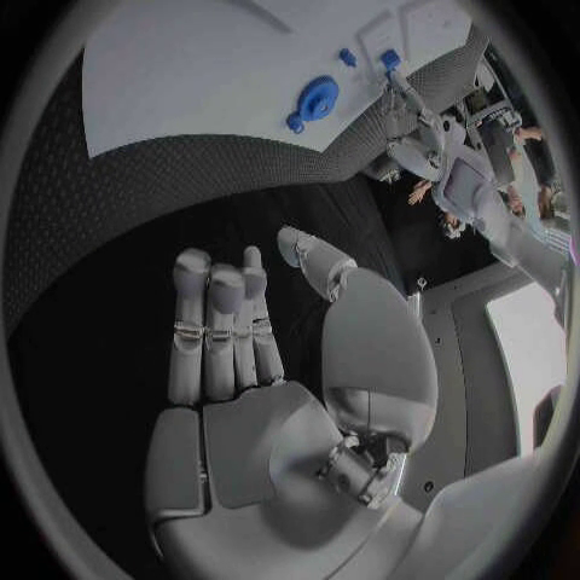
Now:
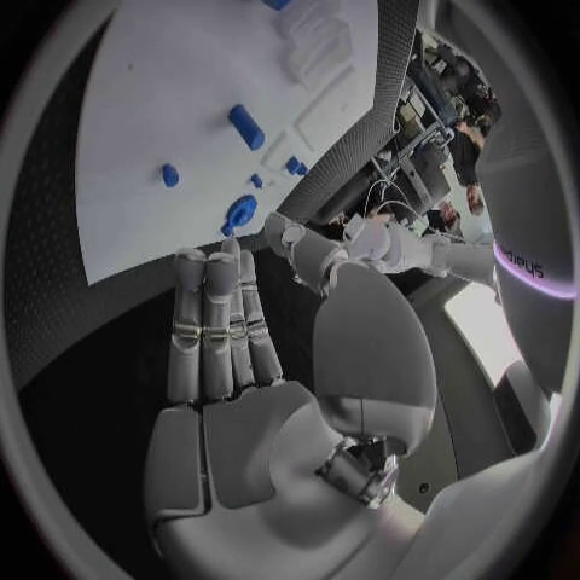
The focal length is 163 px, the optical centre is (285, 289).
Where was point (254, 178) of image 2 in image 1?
[344, 54]
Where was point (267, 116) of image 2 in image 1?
out of view
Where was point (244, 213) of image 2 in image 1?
[322, 101]
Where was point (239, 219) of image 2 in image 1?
[315, 107]
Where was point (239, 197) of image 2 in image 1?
[320, 76]
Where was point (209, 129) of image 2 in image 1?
out of view
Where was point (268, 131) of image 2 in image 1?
out of view
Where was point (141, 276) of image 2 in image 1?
[168, 165]
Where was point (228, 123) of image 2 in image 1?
out of view
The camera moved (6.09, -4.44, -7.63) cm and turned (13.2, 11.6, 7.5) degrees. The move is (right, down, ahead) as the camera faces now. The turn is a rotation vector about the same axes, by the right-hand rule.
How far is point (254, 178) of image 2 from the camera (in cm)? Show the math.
Same point in image 1: (344, 54)
Lens distortion: too large to triangulate
Depth ≈ 22.0 cm
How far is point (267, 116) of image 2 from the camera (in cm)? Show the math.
Same point in image 1: out of view, so can't triangulate
Depth ≈ 14.2 cm
